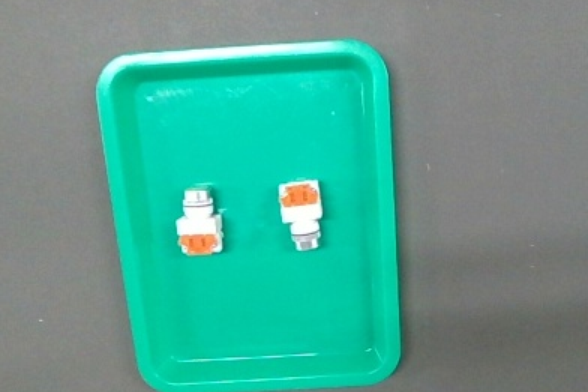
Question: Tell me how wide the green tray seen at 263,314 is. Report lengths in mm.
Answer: Looks like 262 mm.

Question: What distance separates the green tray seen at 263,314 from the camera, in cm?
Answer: It's about 59.6 cm away.

